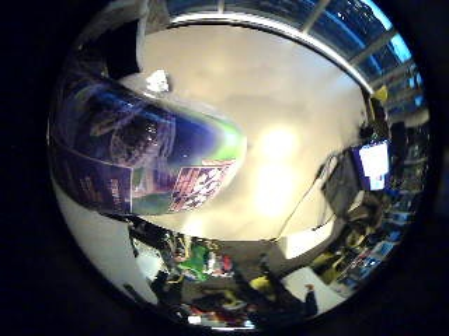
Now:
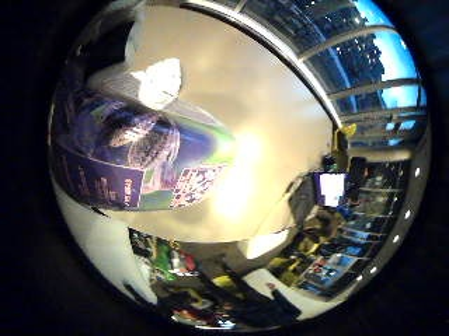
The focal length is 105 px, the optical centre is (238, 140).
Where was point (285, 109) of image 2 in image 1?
[290, 77]
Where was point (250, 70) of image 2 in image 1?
[235, 52]
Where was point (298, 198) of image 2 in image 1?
[334, 184]
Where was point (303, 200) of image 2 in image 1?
[343, 186]
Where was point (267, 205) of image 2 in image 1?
[290, 196]
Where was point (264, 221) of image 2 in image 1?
[290, 217]
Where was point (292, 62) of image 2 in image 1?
[299, 38]
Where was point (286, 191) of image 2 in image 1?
[316, 177]
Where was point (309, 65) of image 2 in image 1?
[318, 36]
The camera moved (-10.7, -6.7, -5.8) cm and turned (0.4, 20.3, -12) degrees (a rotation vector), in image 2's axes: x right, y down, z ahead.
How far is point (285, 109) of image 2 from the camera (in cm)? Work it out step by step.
Same point in image 1: (290, 77)
Lens distortion: too large to triangulate
Estimated depth ≈ 47.4 cm
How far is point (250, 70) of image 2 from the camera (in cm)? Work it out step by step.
Same point in image 1: (235, 52)
Lens distortion: too large to triangulate
Estimated depth ≈ 38.7 cm
